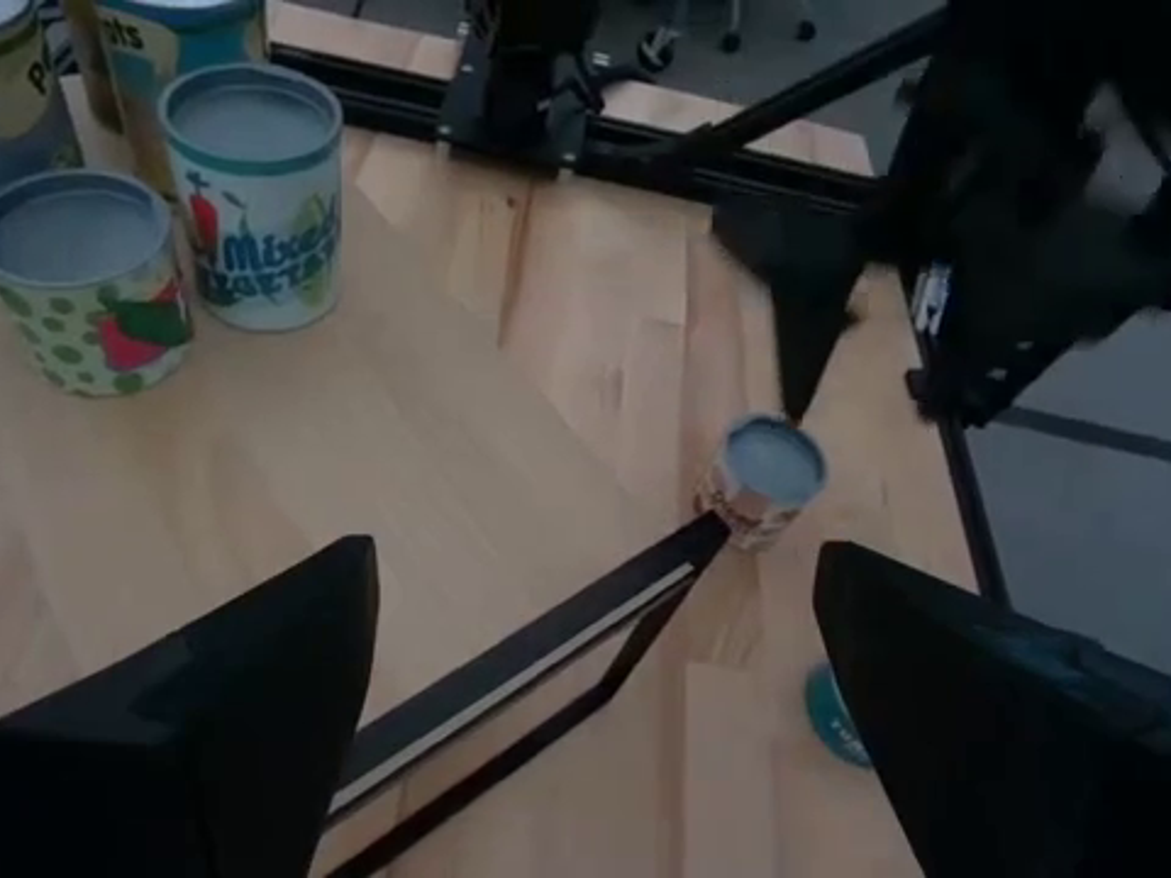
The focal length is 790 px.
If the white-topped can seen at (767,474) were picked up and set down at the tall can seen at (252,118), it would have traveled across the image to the left.
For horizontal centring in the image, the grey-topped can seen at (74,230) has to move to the right.
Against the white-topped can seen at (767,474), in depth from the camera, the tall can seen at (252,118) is closer.
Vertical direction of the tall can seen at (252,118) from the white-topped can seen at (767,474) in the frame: up
